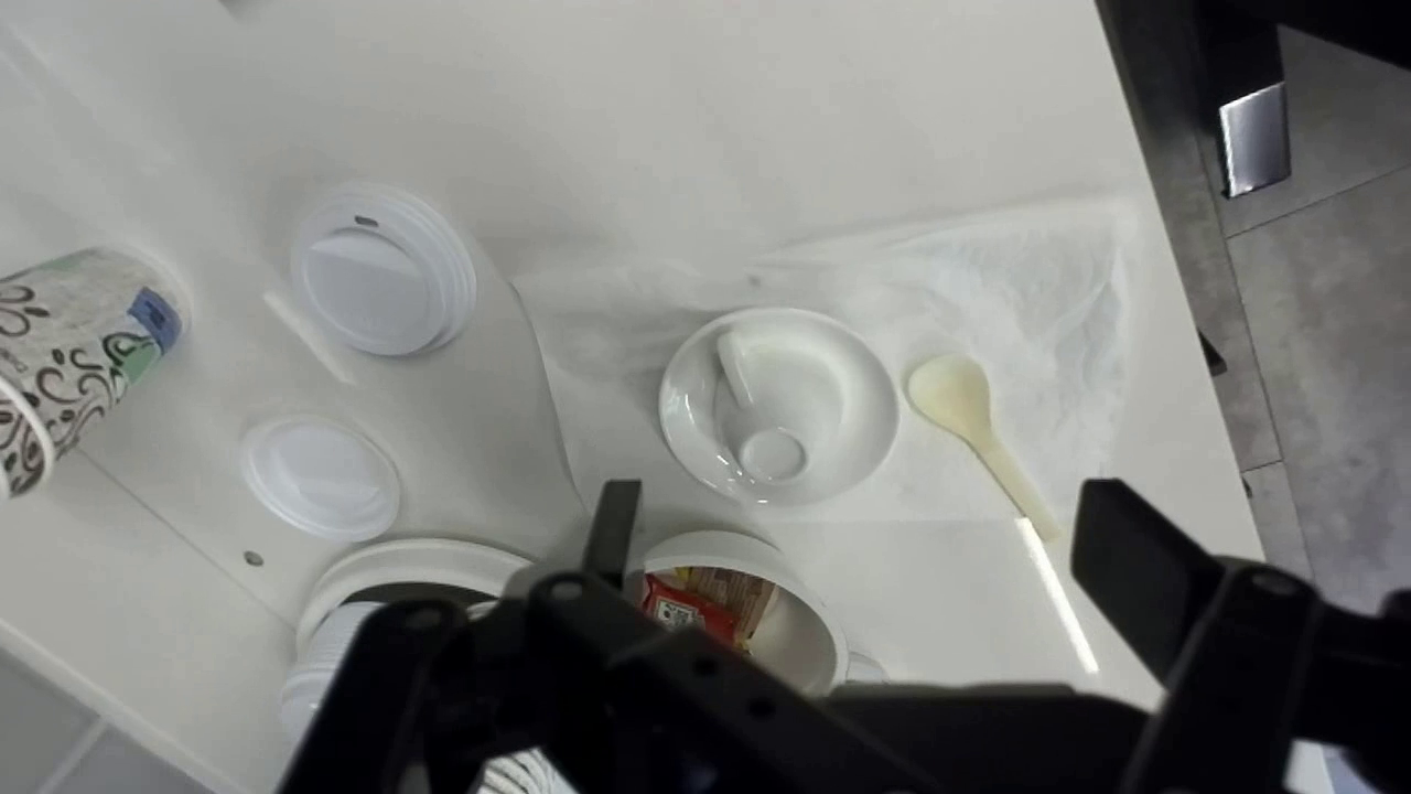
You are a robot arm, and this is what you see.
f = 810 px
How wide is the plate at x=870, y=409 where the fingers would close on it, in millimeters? 119 mm
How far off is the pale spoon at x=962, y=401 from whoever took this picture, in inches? 15.5 in
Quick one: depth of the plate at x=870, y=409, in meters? 0.397 m
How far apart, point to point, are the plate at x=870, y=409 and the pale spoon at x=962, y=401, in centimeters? 4.5 cm
